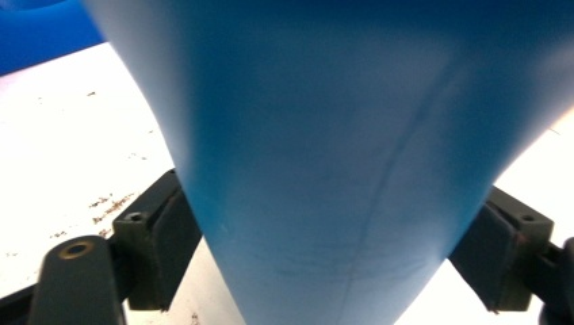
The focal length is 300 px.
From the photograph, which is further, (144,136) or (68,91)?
(68,91)

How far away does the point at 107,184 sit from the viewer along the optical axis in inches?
7.52

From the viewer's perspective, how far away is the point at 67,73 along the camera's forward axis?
270 millimetres

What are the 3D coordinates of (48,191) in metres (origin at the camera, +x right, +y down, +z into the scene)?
(-0.154, 0.019, 0.189)

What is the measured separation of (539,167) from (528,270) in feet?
0.552

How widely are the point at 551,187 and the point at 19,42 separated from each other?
0.430 metres

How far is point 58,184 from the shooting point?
192 mm

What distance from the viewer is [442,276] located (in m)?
0.151

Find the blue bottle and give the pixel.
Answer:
[339,168]

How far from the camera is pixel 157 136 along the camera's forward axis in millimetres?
218

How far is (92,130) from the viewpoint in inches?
8.77

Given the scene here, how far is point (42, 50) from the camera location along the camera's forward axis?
0.275 meters

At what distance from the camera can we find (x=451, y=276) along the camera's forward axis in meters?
0.151

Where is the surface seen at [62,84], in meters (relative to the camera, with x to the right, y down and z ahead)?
(-0.199, -0.069, 0.260)

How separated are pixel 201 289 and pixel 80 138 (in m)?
0.153

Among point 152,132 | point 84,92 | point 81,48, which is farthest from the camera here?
point 81,48
